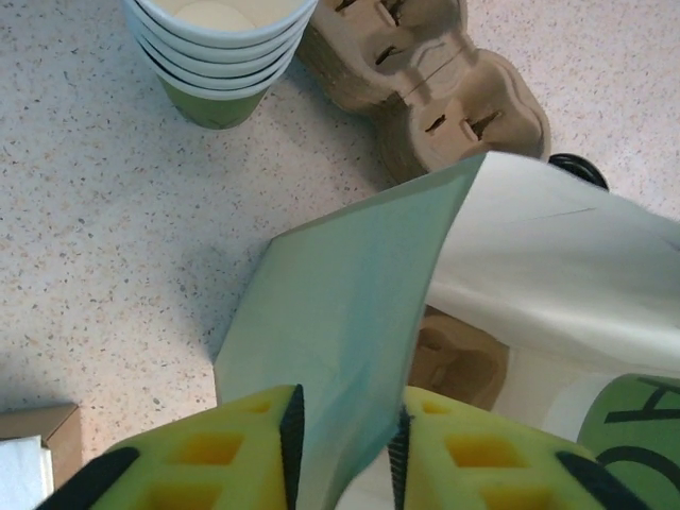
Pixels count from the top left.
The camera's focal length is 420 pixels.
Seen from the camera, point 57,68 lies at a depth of 28.8 centimeters.
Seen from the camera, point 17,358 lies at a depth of 28.0 centimeters.
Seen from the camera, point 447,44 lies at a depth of 27.8 centimeters.
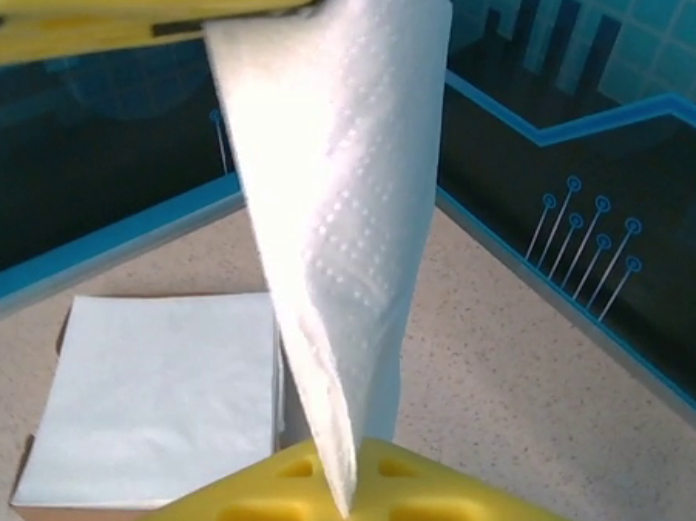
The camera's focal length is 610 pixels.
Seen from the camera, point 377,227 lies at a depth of 7.6 centimeters.
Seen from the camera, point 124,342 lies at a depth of 56.2 centimeters.
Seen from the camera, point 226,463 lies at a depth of 48.8 centimeters.
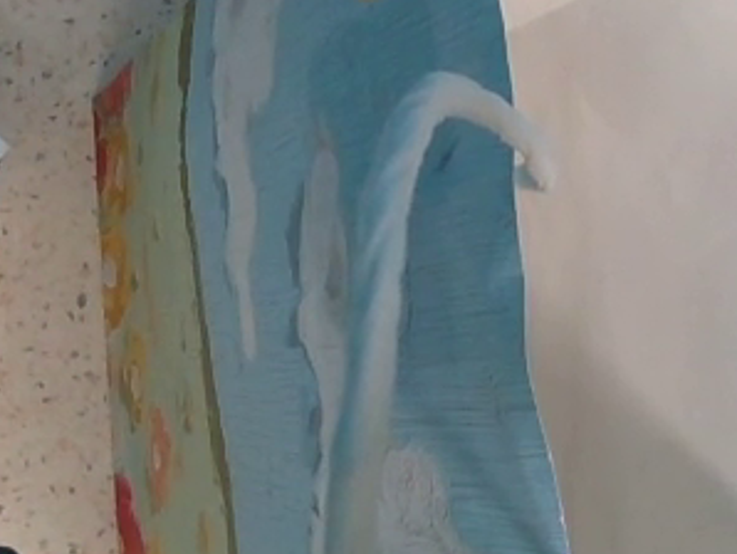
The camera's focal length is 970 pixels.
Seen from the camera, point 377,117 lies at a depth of 16.3 centimeters.
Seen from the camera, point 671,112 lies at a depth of 26.7 centimeters.
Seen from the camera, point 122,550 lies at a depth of 36.2 centimeters.
